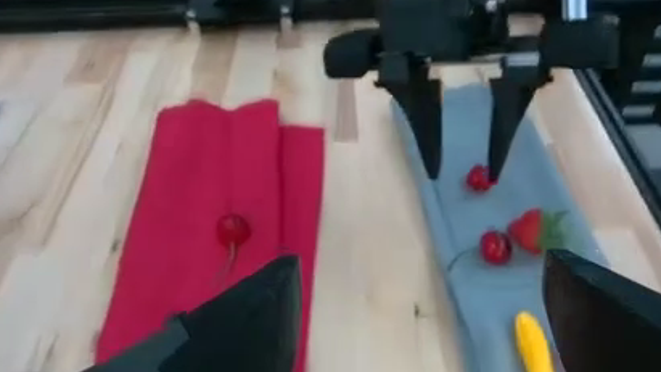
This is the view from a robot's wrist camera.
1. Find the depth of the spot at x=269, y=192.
16.8 inches
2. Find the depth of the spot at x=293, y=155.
18.3 inches
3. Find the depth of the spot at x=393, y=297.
14.3 inches
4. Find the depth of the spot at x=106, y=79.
22.2 inches
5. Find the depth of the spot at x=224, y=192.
17.0 inches
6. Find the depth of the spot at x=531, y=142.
17.5 inches
